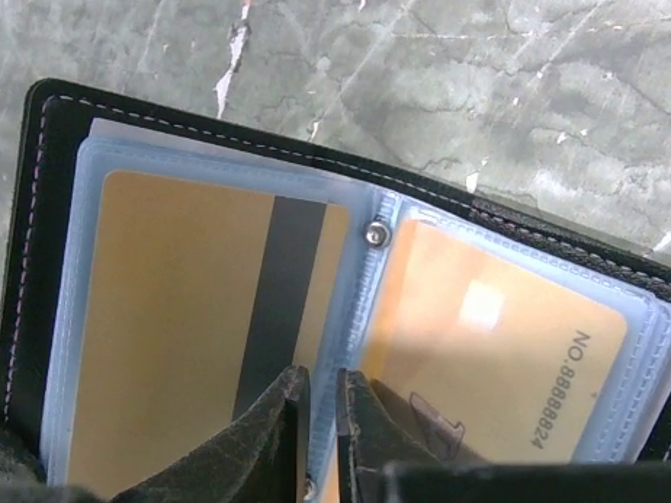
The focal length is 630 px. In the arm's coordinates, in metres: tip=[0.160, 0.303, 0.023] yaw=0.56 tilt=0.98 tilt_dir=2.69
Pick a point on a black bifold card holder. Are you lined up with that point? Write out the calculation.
Black bifold card holder: at (230, 255)
Spot straight below the gripper: (334, 382)
Error right in the picture ≈ -0.006 m
Error up in the picture ≈ 0.031 m
Picture right, in the arm's axes = (cos(yaw), sin(yaw)) = (cos(0.56), sin(0.56)) = (0.847, 0.531)
Picture up, in the arm's axes = (-sin(yaw), cos(yaw)) = (-0.531, 0.847)
Move = error right × picture right + error up × picture up = -0.006 × (0.847, 0.531) + 0.031 × (-0.531, 0.847) = (-0.022, 0.023) m
Target = tip + move = (0.160, 0.303) + (-0.022, 0.023) = (0.138, 0.326) m
Distance to move = √((-0.022)² + 0.023²) = 0.032 m
Lined up (within 0.02 m)? 0.032 ≥ 0.02, so no
